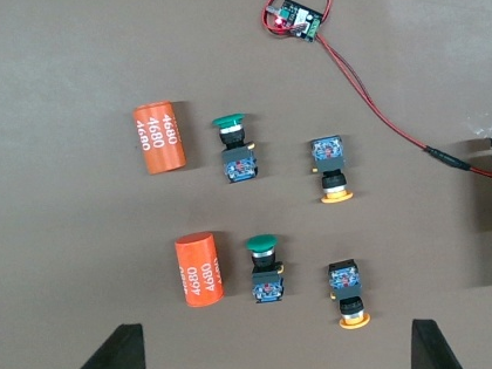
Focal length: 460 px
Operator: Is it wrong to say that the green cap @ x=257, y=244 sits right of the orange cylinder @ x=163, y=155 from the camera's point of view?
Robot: no
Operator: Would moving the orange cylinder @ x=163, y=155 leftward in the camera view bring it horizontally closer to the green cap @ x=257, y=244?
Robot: no
